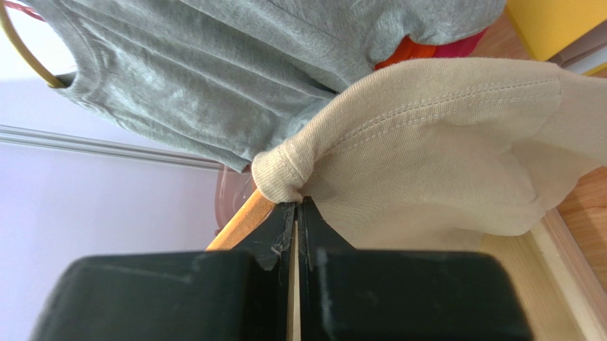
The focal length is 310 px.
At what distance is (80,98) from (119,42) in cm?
14.6

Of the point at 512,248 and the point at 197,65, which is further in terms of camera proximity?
the point at 512,248

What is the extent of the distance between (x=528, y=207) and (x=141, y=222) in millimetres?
871

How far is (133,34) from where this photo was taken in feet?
0.80

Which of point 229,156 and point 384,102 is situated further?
point 229,156

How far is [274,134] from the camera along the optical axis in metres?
0.47

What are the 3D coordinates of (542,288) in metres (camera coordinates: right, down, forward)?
(0.256, 0.126, 0.319)

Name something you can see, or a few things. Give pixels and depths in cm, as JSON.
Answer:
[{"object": "t-shirt", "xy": [442, 156], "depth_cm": 14.7}]

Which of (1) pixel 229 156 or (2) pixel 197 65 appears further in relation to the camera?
(1) pixel 229 156

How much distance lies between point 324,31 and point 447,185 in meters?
0.13

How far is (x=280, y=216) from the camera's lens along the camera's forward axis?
115 millimetres

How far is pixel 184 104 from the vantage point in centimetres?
36.3

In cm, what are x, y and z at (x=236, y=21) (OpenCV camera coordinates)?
(-4.5, -10.7, 21.9)

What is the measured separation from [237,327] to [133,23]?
256 mm

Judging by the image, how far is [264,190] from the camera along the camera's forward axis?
0.405 feet

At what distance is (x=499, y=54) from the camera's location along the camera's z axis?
1.279 ft

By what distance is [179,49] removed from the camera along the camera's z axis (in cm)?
26.6

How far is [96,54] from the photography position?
275 millimetres
